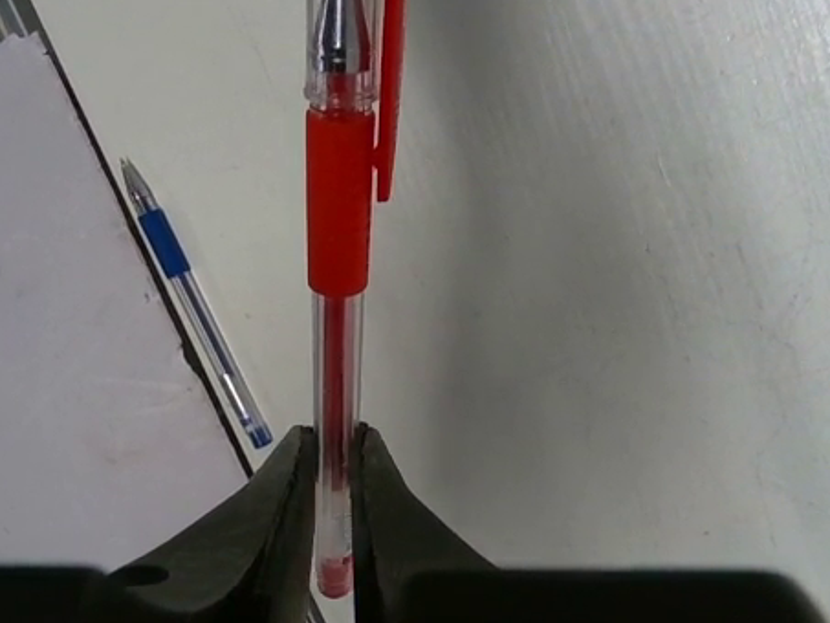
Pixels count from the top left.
Q1. how far left-right is the red pen at 356,54 relative to the hand
A1. right: 0.5 cm

Q2. Please estimate how far the red pen at 356,54 lies ahead of the gripper tips along its pointing axis.
A2. ~1.3 cm

